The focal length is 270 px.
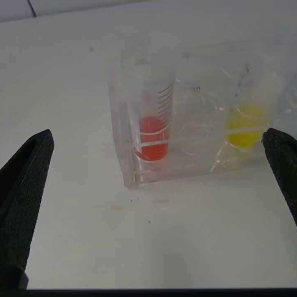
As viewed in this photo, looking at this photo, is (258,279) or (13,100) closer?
(258,279)

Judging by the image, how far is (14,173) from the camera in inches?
3.51

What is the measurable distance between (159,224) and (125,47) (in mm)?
215

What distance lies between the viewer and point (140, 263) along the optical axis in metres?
0.212

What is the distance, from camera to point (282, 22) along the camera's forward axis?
333mm

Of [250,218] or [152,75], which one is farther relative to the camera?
[152,75]

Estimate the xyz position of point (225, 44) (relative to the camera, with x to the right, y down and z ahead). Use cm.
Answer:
(9.2, -12.5, 32.0)

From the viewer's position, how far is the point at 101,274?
0.683ft

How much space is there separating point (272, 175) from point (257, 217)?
0.042 m

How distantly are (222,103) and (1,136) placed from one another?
0.234m

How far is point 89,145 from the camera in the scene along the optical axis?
0.865 feet

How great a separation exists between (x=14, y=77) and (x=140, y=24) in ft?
0.554

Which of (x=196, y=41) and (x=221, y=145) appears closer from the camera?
(x=221, y=145)

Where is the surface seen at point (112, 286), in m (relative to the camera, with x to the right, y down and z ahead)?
(-0.028, 0.106, 0.204)

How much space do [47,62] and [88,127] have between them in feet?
0.361

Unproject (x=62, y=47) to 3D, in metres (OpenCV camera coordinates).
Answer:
(-0.108, -0.126, 0.327)

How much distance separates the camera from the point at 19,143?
0.267 meters

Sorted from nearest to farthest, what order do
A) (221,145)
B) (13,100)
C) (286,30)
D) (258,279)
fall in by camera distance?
(258,279) → (221,145) → (13,100) → (286,30)

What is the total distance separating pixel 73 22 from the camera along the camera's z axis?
0.345 m

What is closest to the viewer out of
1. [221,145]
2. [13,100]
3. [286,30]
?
[221,145]

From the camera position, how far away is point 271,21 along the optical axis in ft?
1.098

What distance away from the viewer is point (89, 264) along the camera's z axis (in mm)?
212

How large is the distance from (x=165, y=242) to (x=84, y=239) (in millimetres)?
68
